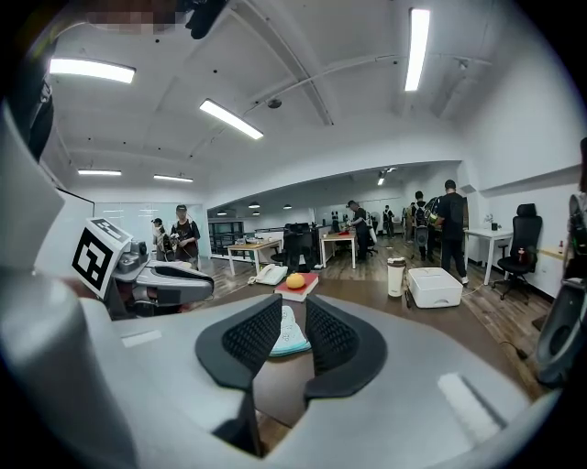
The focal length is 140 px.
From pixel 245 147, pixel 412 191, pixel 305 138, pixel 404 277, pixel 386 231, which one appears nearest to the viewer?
pixel 404 277

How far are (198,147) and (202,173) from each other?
164.5cm

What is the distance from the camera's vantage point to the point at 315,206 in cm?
572.8

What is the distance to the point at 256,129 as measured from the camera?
2.11 m

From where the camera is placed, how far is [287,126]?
115.31 inches

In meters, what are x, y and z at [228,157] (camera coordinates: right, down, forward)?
(-2.103, -2.331, 3.932)

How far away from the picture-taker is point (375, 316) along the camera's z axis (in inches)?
2.60

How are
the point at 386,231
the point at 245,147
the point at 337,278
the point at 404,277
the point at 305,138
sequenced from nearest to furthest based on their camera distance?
the point at 404,277 < the point at 337,278 < the point at 305,138 < the point at 245,147 < the point at 386,231

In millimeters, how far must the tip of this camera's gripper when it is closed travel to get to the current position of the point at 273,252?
3223

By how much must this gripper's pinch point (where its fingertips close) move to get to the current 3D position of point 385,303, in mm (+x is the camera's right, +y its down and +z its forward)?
(417, 282, 397)

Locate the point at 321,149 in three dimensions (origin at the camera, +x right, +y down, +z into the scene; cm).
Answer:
(64.1, -183.1, 289.7)

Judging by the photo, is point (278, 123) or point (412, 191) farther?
point (412, 191)

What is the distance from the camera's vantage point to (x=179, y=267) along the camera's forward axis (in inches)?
7.28

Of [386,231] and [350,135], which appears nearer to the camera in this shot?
[350,135]

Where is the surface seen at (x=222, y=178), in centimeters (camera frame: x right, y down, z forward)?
(-250.2, -178.2, 436.2)

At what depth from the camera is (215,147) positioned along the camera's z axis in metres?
3.27

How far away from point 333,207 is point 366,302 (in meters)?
5.40

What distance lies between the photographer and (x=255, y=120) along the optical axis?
257.7 cm

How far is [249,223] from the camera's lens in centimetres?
588.0

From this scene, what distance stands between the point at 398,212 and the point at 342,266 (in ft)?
12.84

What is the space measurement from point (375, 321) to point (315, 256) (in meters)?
2.33

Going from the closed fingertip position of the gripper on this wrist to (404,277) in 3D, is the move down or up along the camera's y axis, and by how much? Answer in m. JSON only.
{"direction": "down", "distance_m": 0.163}

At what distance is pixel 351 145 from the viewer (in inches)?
101.84

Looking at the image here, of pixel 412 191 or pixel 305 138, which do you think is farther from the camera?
pixel 412 191

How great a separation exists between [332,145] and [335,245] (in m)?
2.80

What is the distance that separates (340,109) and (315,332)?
11.823 feet

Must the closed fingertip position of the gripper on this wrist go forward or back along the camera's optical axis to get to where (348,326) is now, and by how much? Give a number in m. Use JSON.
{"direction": "back", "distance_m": 0.043}
